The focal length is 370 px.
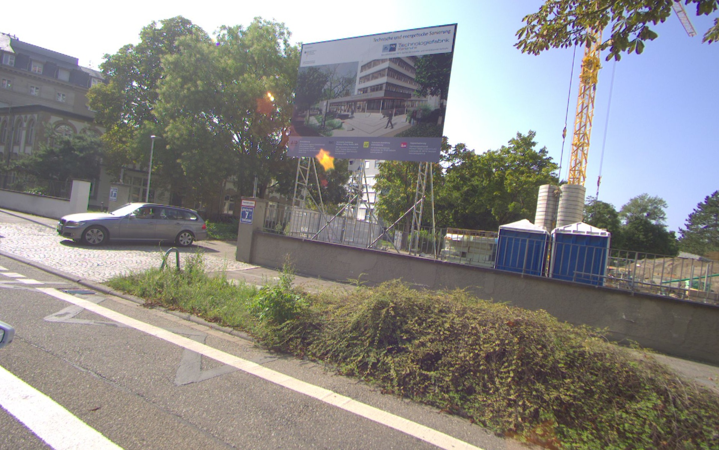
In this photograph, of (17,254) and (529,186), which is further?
(529,186)

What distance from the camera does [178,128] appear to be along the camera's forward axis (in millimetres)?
20314

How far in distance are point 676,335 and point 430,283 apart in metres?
4.63

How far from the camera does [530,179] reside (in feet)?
99.5

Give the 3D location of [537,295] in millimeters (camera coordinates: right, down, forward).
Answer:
(3726, 1219, 7791)

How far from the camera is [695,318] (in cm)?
660

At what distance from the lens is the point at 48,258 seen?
8605 millimetres

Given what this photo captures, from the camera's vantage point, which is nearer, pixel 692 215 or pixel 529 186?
pixel 529 186

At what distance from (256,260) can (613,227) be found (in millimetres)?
78292

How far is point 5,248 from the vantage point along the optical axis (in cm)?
926

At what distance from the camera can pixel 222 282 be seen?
24.8 feet

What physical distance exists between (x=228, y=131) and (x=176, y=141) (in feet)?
9.48

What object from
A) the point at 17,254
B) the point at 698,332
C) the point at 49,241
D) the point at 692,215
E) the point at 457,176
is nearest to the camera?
the point at 698,332

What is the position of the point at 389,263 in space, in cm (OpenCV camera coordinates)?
(71, 69, 938)

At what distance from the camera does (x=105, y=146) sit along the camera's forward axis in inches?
1118

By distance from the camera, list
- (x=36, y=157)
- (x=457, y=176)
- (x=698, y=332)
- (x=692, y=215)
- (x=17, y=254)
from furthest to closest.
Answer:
(x=692, y=215)
(x=457, y=176)
(x=36, y=157)
(x=17, y=254)
(x=698, y=332)

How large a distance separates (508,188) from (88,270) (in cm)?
3578

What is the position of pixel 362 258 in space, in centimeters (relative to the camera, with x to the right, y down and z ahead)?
(3, 60, 976)

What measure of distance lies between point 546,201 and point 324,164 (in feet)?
54.6

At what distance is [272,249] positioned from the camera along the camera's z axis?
11.2 meters

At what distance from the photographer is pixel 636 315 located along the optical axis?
7019 mm

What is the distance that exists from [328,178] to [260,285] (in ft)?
68.6
